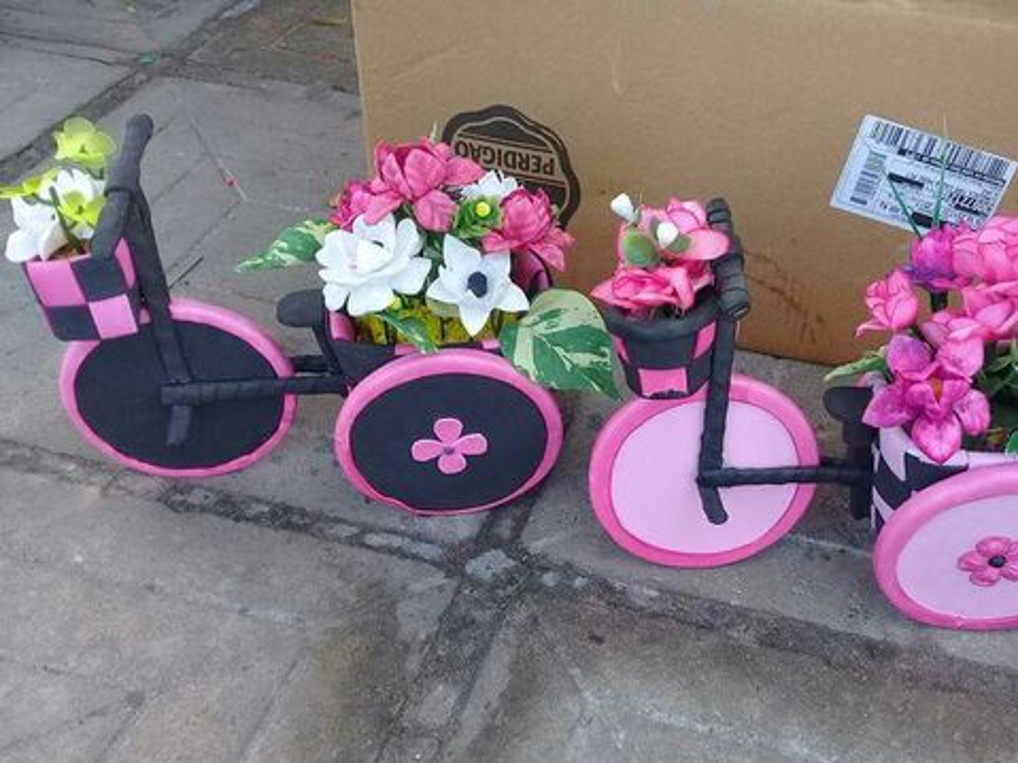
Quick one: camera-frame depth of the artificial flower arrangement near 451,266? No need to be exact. 101 centimeters.
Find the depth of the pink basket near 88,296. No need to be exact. 100 centimeters.
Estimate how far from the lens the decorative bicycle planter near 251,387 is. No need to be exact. 110 centimeters.
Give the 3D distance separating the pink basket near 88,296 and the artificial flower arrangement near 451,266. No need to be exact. 22 centimeters.
